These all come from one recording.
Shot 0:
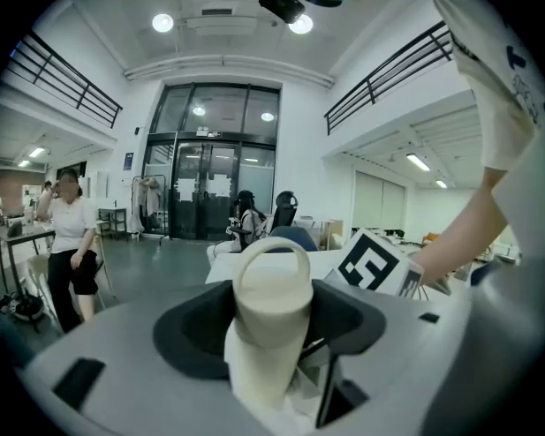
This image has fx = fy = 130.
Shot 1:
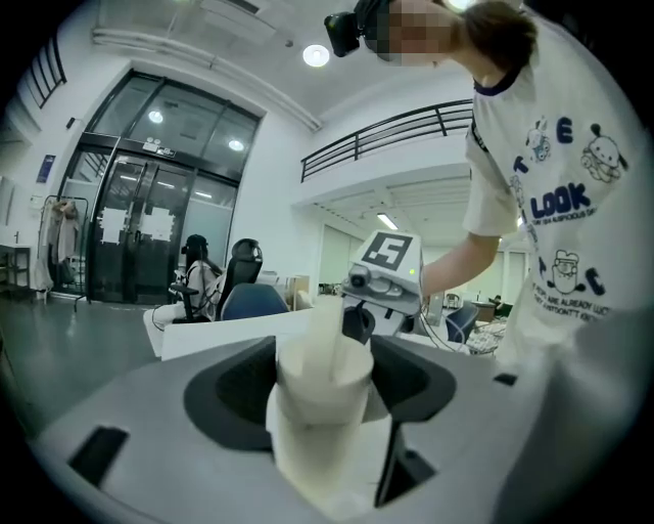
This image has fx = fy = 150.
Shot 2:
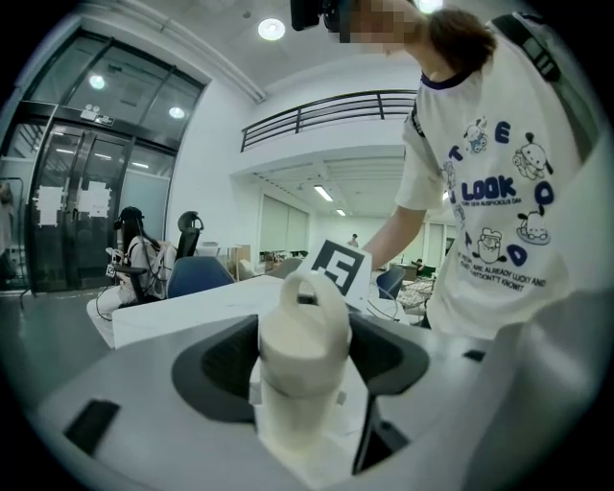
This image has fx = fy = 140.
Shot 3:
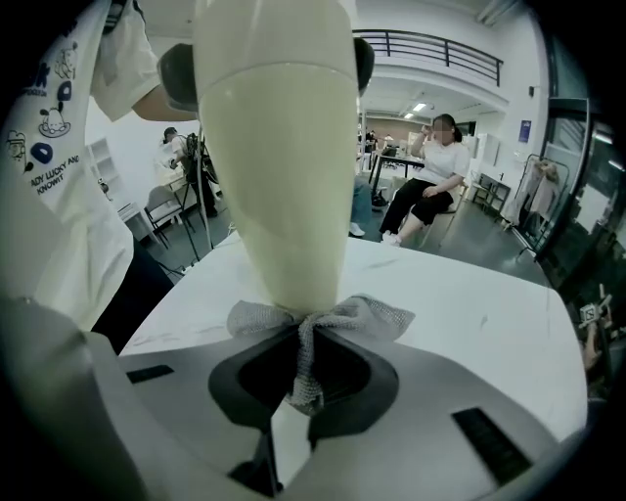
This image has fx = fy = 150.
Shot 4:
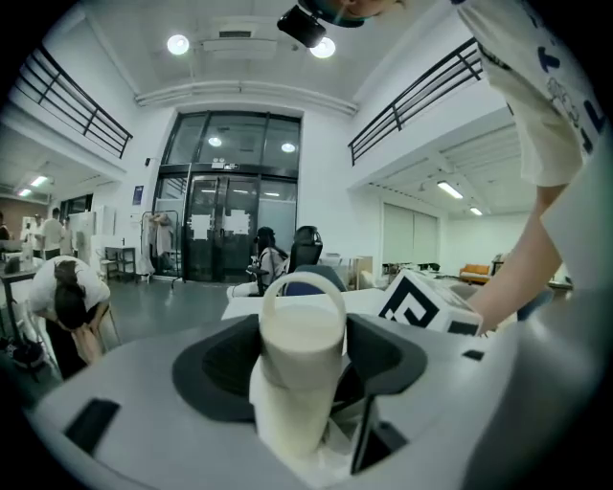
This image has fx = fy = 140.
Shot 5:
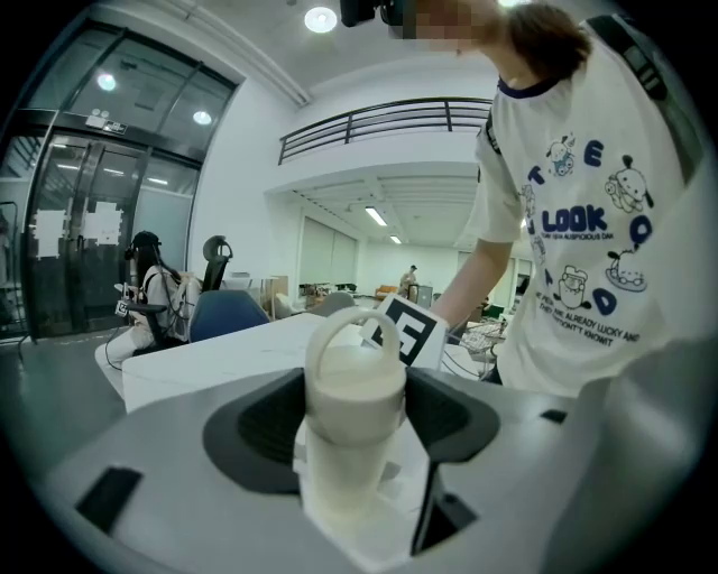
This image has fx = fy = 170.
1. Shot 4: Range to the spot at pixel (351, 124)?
3.31 metres.
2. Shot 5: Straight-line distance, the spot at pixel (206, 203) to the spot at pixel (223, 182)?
0.46 metres.
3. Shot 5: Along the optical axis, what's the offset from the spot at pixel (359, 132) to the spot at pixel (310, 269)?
2.19 metres.
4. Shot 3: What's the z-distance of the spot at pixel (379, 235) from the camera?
1.46 metres.
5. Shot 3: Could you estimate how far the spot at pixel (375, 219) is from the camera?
1.68 metres.
